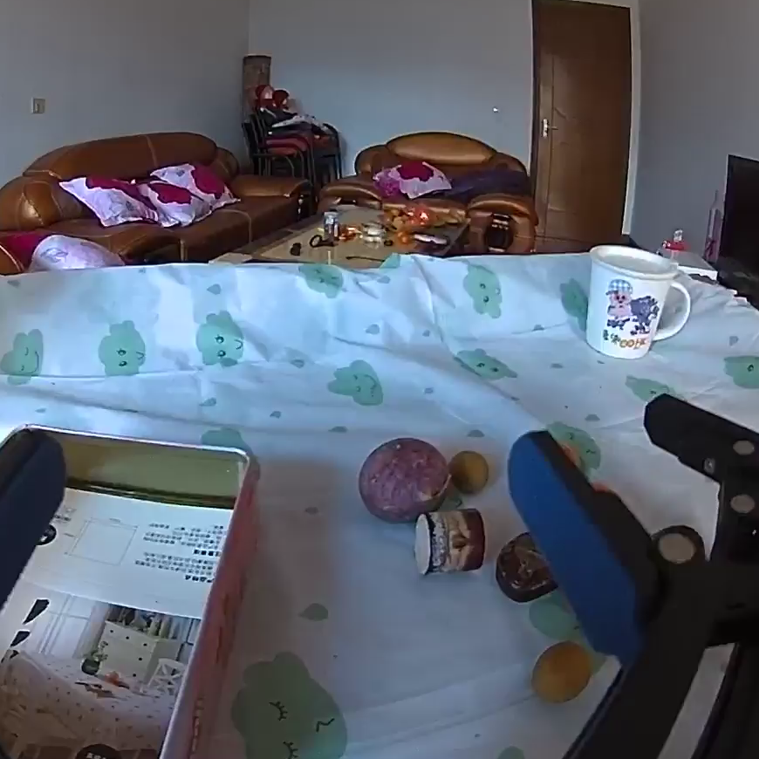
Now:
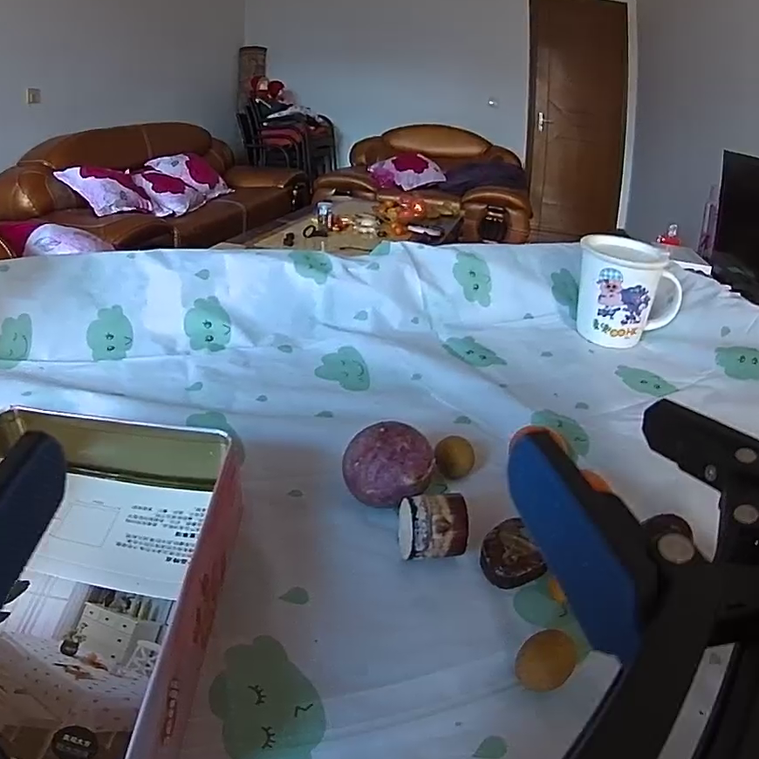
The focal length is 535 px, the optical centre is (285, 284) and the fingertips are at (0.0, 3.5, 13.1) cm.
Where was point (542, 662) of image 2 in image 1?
[558, 674]
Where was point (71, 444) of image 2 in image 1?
[81, 458]
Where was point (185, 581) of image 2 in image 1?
[208, 601]
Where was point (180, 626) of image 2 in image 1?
[204, 647]
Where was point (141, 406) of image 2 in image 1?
[155, 422]
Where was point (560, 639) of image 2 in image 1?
[575, 651]
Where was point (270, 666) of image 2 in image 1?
[290, 683]
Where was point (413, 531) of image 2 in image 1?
[430, 547]
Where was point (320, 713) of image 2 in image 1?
[341, 727]
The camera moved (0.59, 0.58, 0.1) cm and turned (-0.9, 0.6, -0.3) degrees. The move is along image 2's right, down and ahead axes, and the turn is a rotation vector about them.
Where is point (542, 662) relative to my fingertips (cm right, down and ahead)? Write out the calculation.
Same point in image 1: (558, 674)
Lens distortion: too large to triangulate
Estimated depth ~ 15.4 cm
Right of the camera ~ 10.2 cm
Down from the camera ~ 15.0 cm
Offset = (right, down, depth) - fingertips = (10.2, 15.0, 15.4) - (0.0, 3.5, 13.1) = (10.2, 11.5, 2.3) cm
Would the fingertips close on that exact spot? no
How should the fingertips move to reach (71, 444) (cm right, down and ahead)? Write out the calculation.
Same point in image 1: (81, 458)
Lens distortion: too large to triangulate
Estimated depth ~ 29.2 cm
Right of the camera ~ -12.8 cm
Down from the camera ~ 9.6 cm
Offset = (right, down, depth) - fingertips = (-12.8, 9.6, 29.2) - (0.0, 3.5, 13.1) = (-12.8, 6.1, 16.1) cm
Would the fingertips close on that exact spot? no
